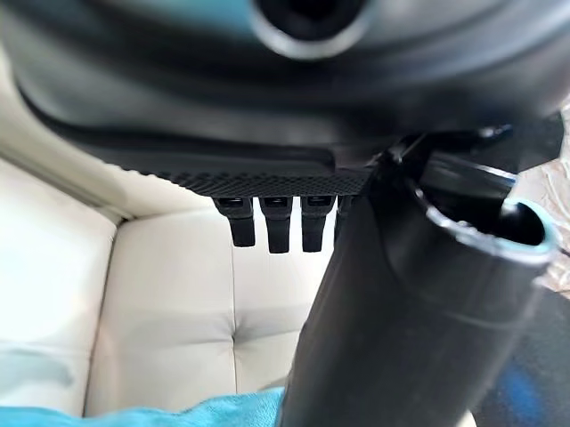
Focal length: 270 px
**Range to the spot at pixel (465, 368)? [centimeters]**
The depth is 6.9cm.

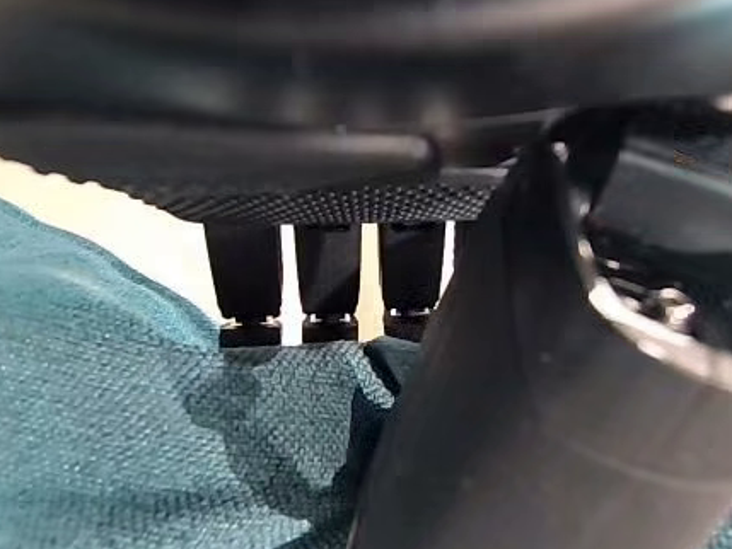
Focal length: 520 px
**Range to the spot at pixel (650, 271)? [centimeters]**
The depth is 6.3cm.

